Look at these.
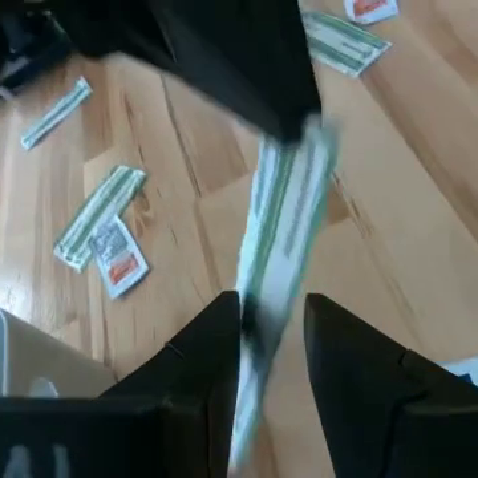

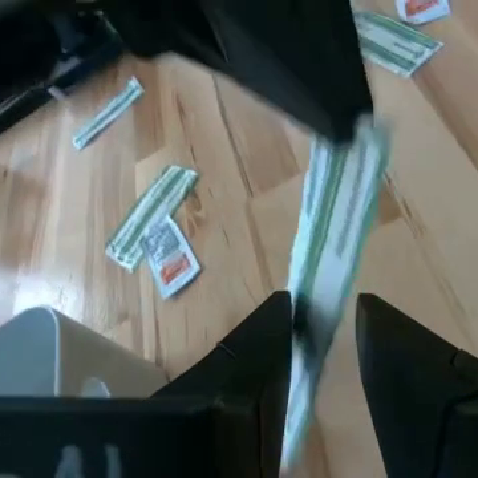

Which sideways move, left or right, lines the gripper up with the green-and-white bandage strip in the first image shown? left
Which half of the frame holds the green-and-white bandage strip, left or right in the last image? left
